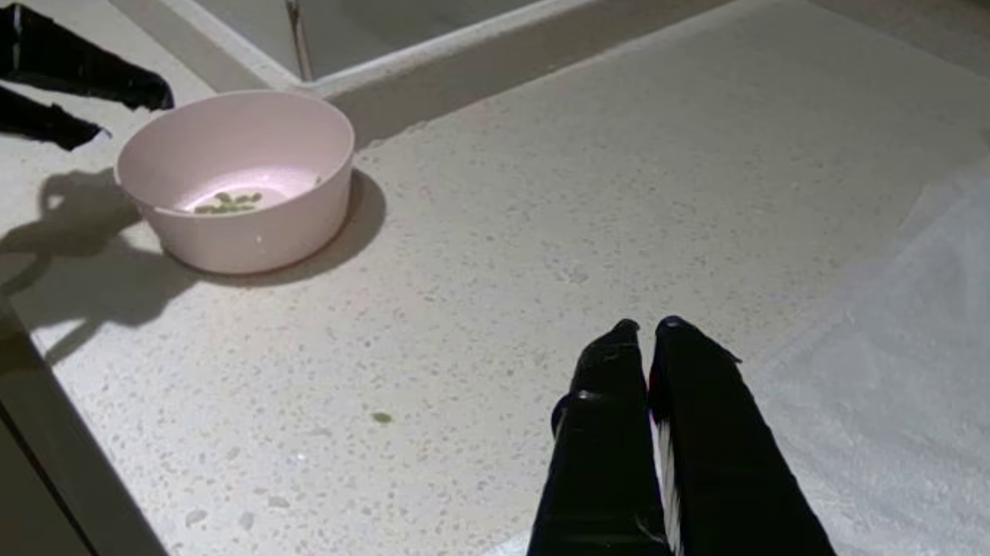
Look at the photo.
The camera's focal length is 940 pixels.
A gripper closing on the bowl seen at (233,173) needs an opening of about 12 cm.
